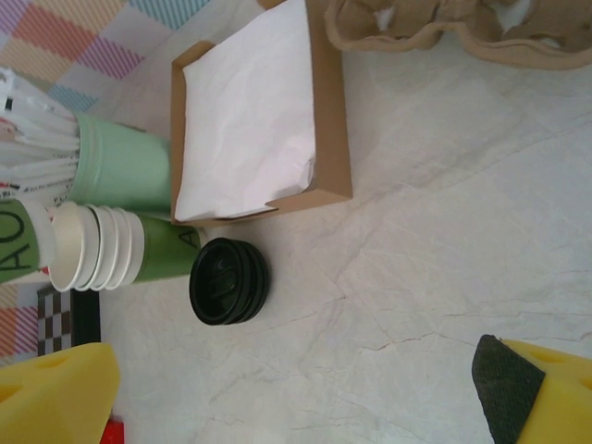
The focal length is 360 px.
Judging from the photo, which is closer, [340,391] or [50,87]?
[340,391]

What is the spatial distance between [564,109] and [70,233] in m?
0.410

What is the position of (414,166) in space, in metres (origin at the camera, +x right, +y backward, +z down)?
(0.103, -0.302, -0.047)

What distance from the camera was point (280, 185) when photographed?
0.337m

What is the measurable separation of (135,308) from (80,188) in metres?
0.261

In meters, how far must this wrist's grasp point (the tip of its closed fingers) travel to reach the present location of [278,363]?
0.302

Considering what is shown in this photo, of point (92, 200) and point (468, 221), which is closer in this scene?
point (468, 221)

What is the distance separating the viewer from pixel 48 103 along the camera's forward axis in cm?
33.6

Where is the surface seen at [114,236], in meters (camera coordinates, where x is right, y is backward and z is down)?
(-0.175, -0.357, 0.013)

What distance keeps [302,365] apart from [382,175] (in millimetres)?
199

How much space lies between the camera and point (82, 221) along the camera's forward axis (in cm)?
33.9

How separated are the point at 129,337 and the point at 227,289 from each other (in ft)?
0.900

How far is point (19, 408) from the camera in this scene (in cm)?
6.1

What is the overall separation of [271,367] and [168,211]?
0.225 metres

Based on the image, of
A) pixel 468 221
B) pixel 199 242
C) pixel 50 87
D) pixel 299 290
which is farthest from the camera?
pixel 50 87

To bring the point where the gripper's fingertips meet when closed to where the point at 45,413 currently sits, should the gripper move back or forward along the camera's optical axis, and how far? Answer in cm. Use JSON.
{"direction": "back", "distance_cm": 2.6}

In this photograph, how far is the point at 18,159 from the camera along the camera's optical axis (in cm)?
30.9

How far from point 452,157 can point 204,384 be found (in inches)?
14.82

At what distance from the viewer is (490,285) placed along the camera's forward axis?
260mm

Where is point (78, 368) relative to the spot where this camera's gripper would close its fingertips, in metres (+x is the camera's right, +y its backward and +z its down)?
(-0.047, 0.016, -0.004)

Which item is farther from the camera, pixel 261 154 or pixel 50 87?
pixel 50 87

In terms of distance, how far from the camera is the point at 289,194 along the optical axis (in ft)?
1.065

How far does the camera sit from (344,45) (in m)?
0.301

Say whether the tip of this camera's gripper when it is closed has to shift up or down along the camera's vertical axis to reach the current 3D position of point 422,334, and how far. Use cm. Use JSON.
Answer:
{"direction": "down", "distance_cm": 5.3}

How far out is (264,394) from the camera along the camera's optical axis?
383mm

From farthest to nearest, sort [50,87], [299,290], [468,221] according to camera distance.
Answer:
[50,87], [299,290], [468,221]

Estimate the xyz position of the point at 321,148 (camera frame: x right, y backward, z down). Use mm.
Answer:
(25, -306, -63)
